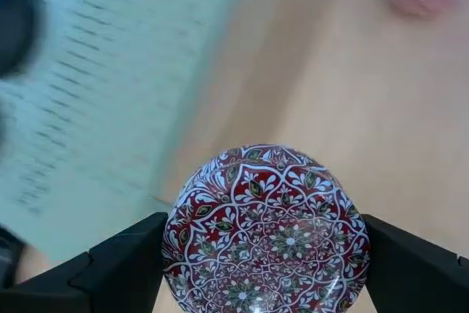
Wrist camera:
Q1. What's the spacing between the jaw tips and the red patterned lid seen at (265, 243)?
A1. I'd put it at 1.8 centimeters.

